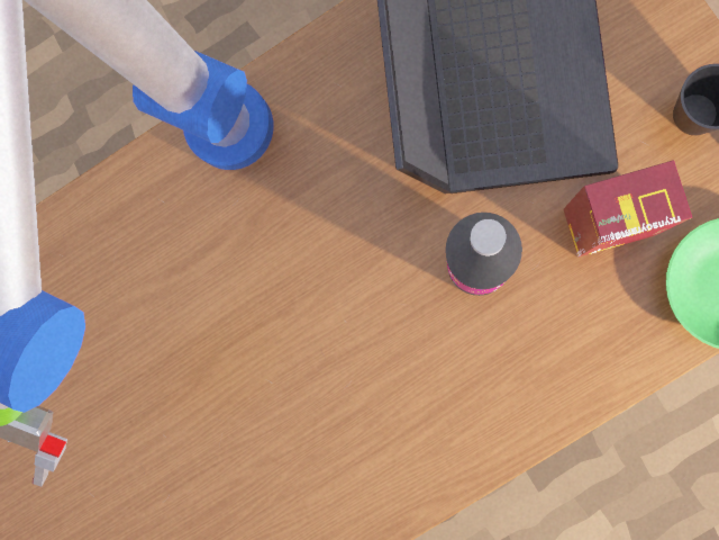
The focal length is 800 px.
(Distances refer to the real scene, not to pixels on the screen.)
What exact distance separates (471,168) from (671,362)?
33.2 cm

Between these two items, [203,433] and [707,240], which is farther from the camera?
[203,433]

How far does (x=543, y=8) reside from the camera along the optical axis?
983 millimetres

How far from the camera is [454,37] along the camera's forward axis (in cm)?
99.3

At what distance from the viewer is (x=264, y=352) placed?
100.5cm

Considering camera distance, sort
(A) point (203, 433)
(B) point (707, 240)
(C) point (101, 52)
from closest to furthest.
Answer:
(C) point (101, 52), (B) point (707, 240), (A) point (203, 433)

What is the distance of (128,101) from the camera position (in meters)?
1.866

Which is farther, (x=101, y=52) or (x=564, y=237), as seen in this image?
(x=564, y=237)

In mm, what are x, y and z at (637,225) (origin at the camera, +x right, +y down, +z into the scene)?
(280, -45, 804)

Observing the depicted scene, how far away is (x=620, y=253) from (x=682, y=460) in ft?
2.916

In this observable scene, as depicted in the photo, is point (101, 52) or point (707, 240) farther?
point (707, 240)

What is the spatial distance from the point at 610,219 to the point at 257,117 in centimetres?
44.6

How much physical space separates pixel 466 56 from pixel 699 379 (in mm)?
1020

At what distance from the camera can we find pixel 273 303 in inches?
39.70

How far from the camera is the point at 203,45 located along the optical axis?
6.083ft

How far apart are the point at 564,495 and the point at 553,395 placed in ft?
2.688

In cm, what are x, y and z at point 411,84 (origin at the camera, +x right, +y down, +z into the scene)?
(5.7, -20.3, 87.5)

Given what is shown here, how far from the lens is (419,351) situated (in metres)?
0.982

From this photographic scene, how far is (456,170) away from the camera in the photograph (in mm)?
980

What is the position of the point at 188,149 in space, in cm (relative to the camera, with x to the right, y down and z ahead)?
(-22.3, -15.7, 103.7)

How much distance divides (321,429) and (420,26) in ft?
1.648

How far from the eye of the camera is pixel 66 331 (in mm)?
588

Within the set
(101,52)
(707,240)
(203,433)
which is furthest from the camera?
(203,433)
